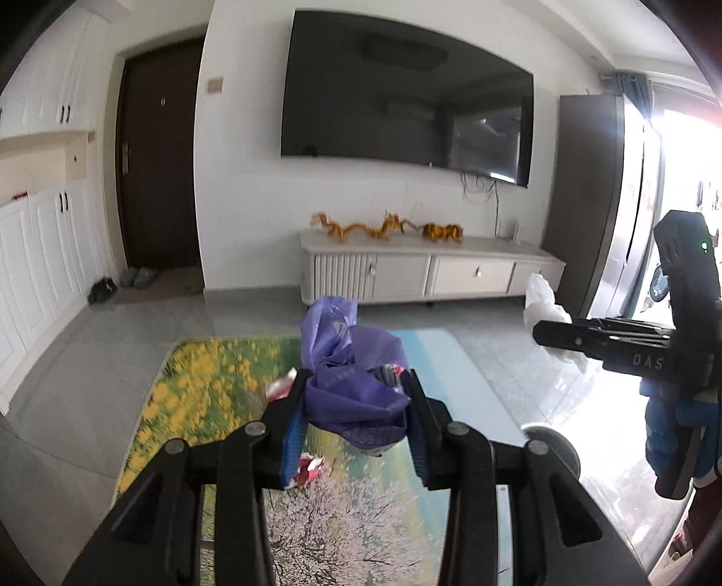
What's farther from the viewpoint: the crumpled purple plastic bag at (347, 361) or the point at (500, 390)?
Comparing the point at (500, 390) and the crumpled purple plastic bag at (347, 361), the more distant object is the point at (500, 390).
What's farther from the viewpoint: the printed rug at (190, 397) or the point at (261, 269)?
Comparing the point at (261, 269) and the printed rug at (190, 397), the more distant object is the point at (261, 269).
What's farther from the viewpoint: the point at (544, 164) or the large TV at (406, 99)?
Comparing the large TV at (406, 99) and the point at (544, 164), the more distant object is the point at (544, 164).
